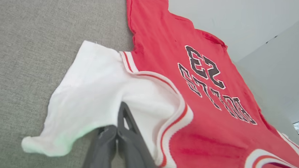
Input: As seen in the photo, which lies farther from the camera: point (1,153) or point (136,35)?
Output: point (136,35)
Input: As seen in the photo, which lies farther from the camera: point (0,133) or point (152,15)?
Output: point (152,15)
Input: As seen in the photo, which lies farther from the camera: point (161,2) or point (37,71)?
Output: point (161,2)
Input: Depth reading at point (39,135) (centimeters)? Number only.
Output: 12.9
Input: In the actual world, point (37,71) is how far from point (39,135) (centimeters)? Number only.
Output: 5.9
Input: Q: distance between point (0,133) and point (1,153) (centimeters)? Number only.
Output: 1.4
